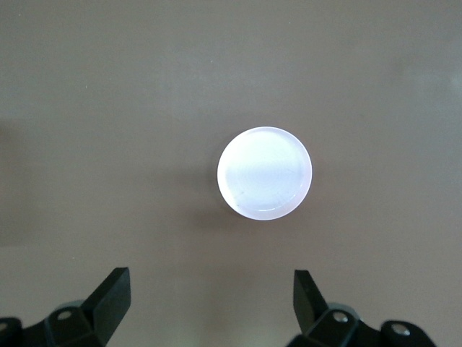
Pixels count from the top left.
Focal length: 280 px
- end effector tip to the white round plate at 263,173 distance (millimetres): 403
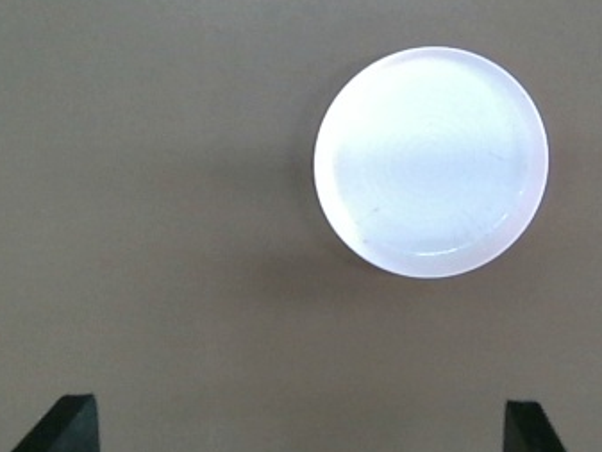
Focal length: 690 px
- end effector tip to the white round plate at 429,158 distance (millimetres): 403
